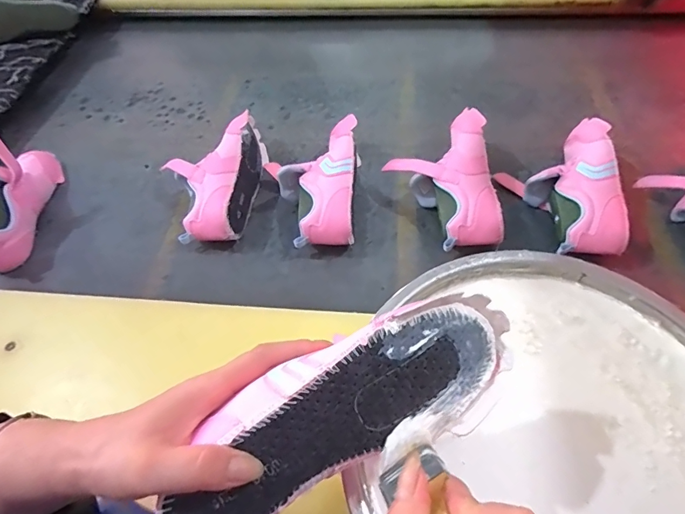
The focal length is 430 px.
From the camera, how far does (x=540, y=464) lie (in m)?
0.347

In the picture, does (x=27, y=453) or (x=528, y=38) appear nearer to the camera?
(x=27, y=453)

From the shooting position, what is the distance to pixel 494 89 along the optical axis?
811mm

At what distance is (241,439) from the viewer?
0.790ft

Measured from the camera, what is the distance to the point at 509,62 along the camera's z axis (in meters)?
0.848

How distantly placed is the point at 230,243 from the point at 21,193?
0.321 metres

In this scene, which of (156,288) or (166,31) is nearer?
(156,288)

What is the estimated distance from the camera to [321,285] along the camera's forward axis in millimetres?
599

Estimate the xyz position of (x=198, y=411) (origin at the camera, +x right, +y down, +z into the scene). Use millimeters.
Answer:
(-88, 94, 262)

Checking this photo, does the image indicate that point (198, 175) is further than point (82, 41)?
No

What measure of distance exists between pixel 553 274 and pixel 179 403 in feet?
1.208

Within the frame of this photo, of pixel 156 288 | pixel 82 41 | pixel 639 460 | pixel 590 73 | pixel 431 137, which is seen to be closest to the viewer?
pixel 639 460

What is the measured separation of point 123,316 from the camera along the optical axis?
1.771ft

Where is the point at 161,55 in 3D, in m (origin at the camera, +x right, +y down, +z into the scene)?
(-0.399, -0.443, 0.946)

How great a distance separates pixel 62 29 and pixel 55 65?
0.077 metres

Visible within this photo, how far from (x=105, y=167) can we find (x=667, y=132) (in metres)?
0.989

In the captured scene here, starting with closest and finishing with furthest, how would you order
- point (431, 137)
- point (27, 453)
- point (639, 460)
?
1. point (27, 453)
2. point (639, 460)
3. point (431, 137)

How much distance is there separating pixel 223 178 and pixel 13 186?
31.2cm

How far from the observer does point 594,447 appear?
34.9cm

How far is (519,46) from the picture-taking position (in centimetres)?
87.8

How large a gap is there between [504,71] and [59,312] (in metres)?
0.851

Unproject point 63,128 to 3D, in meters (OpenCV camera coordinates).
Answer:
(-0.543, -0.249, 0.834)

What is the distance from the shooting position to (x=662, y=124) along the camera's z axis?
75.4cm
